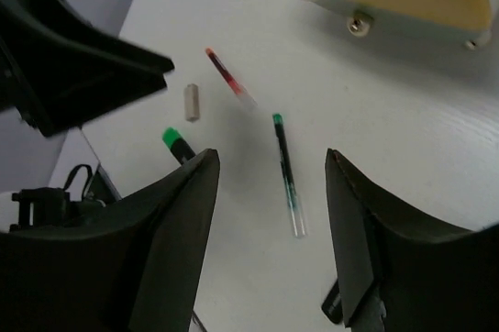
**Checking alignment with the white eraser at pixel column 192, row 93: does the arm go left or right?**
Left

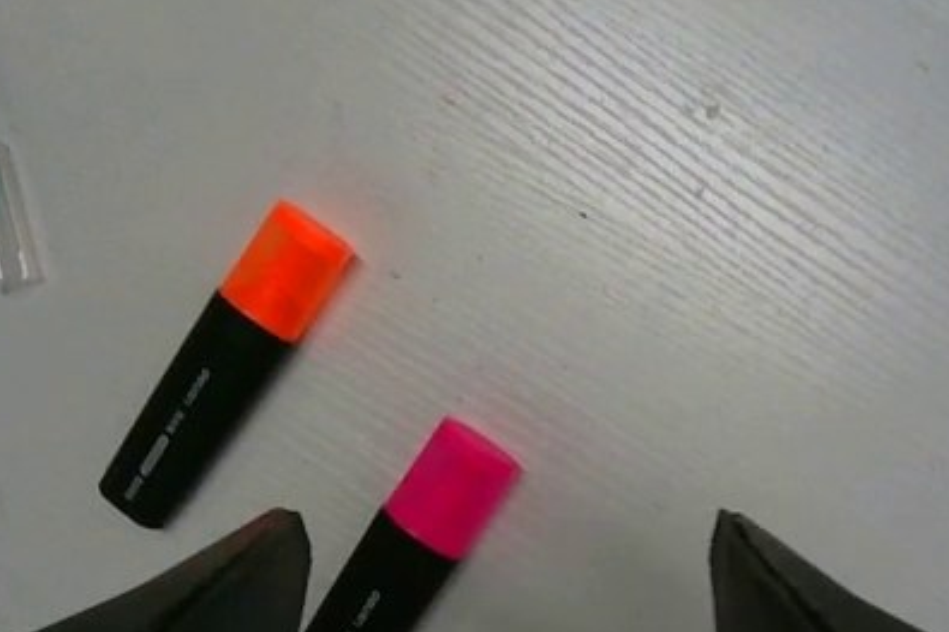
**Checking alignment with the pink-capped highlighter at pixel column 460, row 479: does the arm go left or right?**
Left

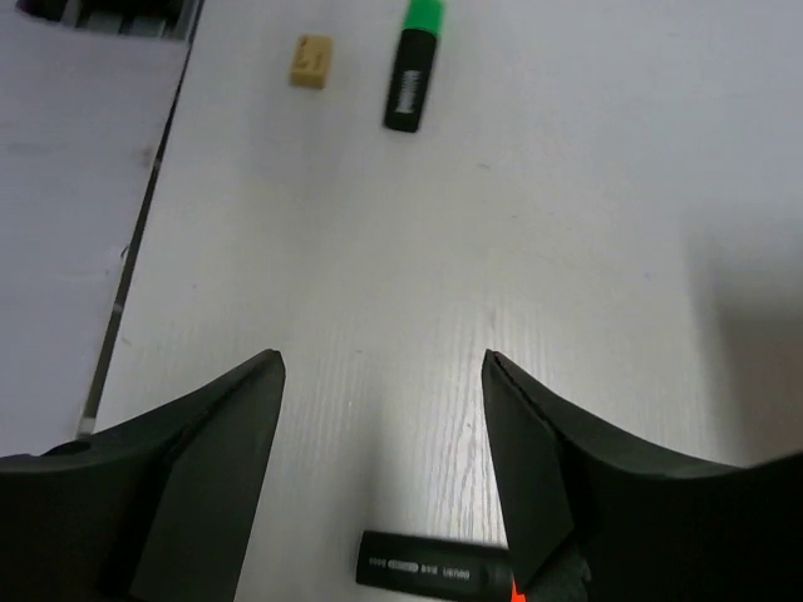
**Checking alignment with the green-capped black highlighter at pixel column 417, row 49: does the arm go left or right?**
Right

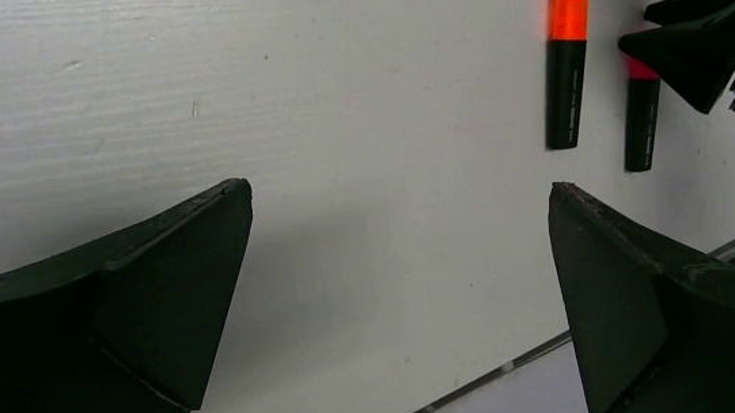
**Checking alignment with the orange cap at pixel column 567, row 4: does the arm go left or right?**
Right

